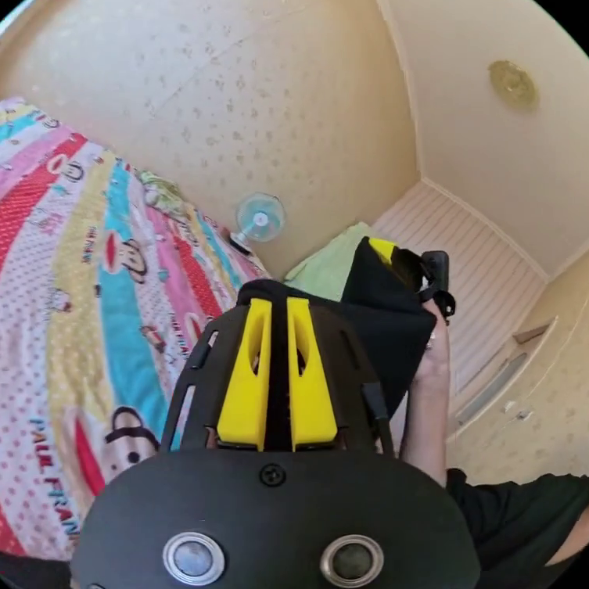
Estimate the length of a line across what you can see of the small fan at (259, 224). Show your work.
True size ≈ 42.3 cm
Endpoints: (236, 218), (281, 230)
Size in pixels = √((281 - 236)² + (230 - 218)²) = 47 px
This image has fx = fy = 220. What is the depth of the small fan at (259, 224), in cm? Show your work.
Depth = focal length · true size / size in pixels = 220 · 42.3 / 47 = 198.0 cm
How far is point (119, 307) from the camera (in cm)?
49.0
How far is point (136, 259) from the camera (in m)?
0.684
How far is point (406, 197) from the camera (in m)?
3.223
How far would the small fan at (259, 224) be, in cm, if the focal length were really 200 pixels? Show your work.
Depth = focal length · true size / size in pixels = 200 · 42.3 / 47 = 180.0 cm
